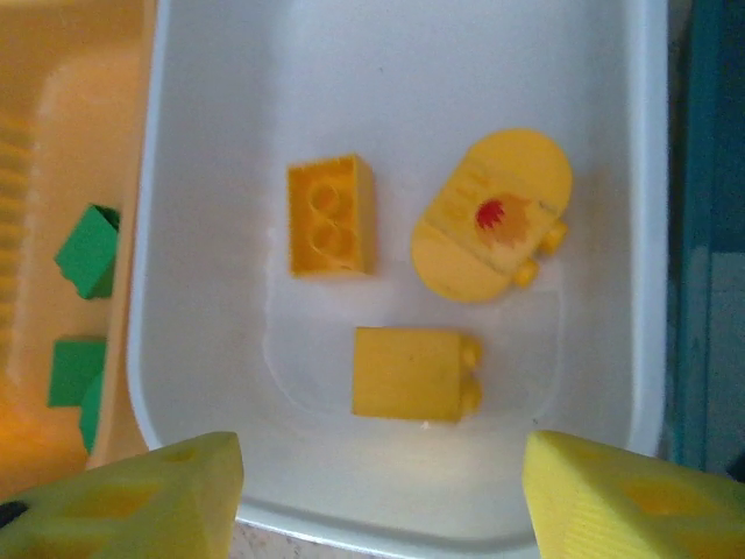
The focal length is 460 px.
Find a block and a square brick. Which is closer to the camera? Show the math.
Block: pixel (410, 373), depth ≈ 15.8 cm
Square brick: pixel (331, 217), depth ≈ 18.1 cm
Compare the depths: 15.8 < 18.1
Closer to the camera: block
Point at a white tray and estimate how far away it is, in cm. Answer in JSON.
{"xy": [396, 105], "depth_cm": 19.8}
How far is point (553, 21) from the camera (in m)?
0.175
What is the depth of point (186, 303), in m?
0.173
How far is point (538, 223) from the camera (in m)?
0.148
